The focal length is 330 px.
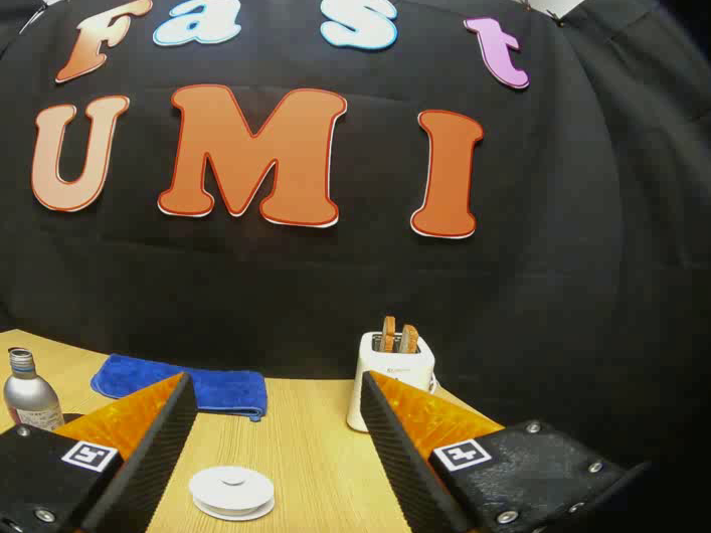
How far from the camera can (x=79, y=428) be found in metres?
0.067

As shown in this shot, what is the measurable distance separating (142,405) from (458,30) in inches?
39.16

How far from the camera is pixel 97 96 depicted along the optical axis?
444 mm

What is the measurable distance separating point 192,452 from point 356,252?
0.490 meters

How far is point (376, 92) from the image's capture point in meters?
0.583

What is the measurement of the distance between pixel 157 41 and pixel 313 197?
0.579m

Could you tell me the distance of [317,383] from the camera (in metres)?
0.662

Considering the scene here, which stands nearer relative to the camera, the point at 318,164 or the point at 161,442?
the point at 161,442

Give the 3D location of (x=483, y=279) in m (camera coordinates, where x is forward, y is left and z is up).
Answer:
(0.690, -0.292, -0.037)

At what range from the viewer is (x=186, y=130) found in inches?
20.22

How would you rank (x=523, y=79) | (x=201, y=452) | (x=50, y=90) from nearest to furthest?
(x=201, y=452)
(x=50, y=90)
(x=523, y=79)

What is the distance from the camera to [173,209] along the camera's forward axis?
540mm

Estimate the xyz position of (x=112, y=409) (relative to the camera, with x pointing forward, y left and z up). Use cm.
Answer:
(8.6, 8.7, -6.8)

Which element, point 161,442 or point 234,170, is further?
point 234,170

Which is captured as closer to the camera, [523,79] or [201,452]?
[201,452]

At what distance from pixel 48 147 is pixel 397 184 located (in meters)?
0.808

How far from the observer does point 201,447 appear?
355 mm

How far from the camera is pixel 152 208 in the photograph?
1.743ft

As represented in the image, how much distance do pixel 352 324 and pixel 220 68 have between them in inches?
26.62

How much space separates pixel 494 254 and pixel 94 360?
929mm

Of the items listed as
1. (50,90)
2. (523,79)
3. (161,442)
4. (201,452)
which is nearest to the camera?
(161,442)

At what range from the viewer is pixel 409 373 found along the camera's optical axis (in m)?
0.444

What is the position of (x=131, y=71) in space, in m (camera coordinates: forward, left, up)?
(0.457, 0.472, 0.497)
